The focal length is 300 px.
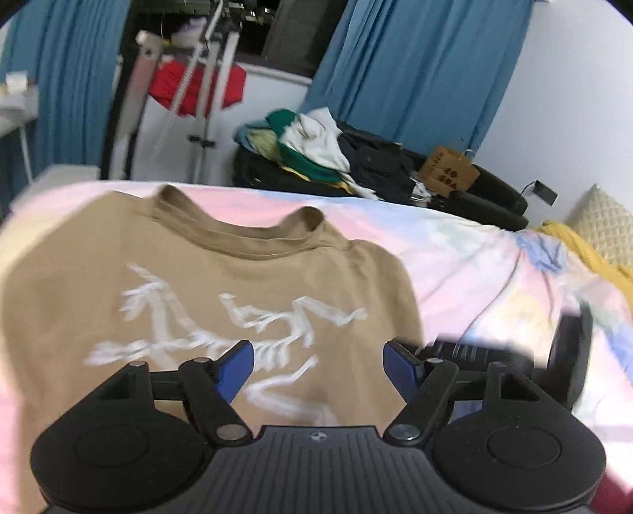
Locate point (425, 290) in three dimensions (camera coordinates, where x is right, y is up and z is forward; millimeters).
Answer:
(173, -38, 460)

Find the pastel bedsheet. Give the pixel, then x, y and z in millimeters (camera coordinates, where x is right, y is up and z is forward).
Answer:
(475,257), at (359, 24, 611)

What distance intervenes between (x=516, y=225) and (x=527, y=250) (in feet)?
1.918

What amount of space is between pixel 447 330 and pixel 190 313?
35.1 centimetres

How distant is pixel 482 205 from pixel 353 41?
1103mm

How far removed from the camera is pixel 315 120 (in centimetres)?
120.2

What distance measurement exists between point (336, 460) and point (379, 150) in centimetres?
136.7

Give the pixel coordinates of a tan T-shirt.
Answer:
[237, 284]

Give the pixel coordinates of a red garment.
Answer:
[193,87]

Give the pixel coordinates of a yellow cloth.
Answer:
(586, 253)

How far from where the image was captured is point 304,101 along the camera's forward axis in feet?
4.792

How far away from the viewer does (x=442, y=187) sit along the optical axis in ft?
5.305

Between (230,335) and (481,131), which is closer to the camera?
(230,335)

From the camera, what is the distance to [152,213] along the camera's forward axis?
31.3 cm

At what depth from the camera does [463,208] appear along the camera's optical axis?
1188mm

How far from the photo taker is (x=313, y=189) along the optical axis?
114.5 cm

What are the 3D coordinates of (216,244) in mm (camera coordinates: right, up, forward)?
(-123, 27, 321)

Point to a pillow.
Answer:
[601, 221]

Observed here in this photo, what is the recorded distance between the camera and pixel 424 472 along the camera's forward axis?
4.6 centimetres

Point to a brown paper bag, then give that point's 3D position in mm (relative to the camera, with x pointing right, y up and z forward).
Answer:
(447,174), at (749, 557, 1550)

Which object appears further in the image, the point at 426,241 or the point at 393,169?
the point at 393,169

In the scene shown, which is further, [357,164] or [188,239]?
[357,164]

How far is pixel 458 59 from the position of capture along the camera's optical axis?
4.393 feet
